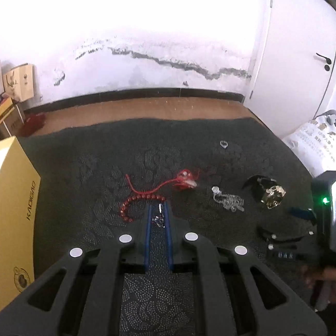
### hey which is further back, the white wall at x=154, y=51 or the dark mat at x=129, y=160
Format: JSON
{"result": "white wall"}

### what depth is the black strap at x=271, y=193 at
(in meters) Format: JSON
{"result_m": 0.228}

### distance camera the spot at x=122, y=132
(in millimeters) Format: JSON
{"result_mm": 351}

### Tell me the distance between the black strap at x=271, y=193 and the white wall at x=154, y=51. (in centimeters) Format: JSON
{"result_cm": 143.2}

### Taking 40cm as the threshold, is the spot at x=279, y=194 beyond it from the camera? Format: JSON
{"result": false}

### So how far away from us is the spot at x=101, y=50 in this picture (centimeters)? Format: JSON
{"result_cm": 99.1}

